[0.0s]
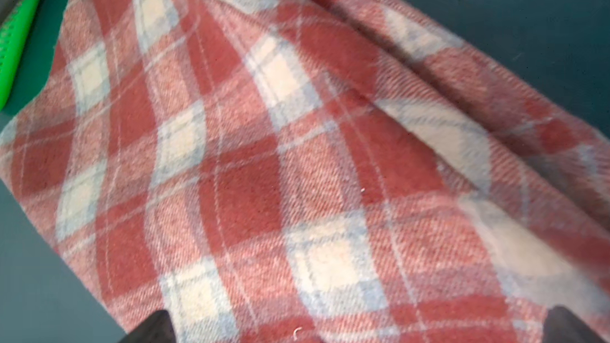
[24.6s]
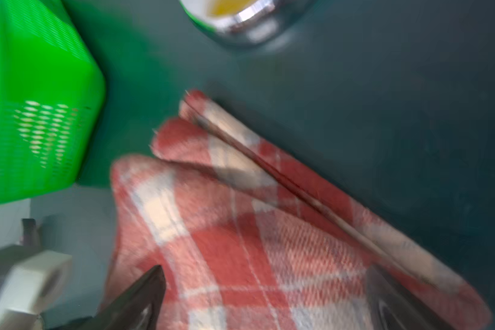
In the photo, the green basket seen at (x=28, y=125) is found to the left of the gripper.
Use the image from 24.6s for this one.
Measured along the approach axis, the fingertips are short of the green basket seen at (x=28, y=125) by 15.9 cm.
